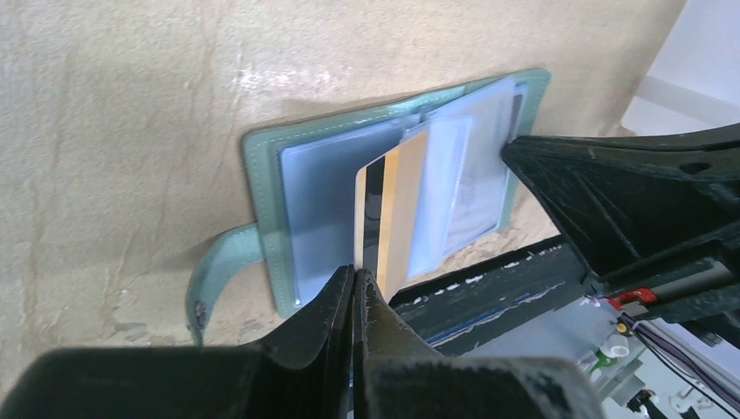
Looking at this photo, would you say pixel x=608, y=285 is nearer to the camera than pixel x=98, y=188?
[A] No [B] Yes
[A]
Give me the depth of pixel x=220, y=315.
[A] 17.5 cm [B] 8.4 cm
[A]
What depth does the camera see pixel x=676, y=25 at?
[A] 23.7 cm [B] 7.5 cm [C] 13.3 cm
[A]
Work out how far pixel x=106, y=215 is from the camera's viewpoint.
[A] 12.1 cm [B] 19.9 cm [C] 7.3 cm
[A]
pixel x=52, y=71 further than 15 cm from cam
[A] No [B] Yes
[A]
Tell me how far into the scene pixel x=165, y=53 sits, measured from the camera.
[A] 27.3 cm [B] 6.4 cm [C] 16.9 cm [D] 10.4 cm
[D]
